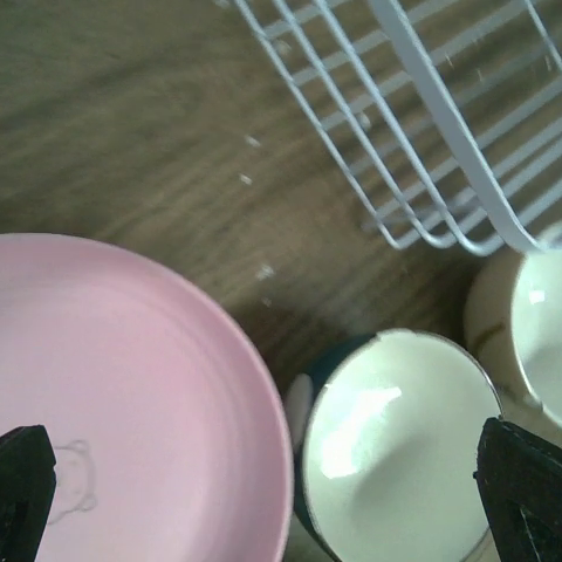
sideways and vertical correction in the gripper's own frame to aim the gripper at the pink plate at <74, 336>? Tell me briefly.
You'd move 8.0 cm left and 2.9 cm down.
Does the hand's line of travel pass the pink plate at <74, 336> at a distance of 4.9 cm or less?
No
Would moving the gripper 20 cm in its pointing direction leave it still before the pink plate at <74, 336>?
No
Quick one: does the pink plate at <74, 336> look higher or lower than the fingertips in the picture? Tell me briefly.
In the picture, the pink plate at <74, 336> appears higher than the fingertips.
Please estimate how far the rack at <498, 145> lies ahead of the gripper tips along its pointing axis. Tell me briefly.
Approx. 25.9 cm.
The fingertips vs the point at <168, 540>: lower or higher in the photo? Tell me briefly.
In the photo, the fingertips appear higher than the point at <168, 540>.
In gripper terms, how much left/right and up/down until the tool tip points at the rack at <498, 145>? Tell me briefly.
16.4 cm right and 2.6 cm up.
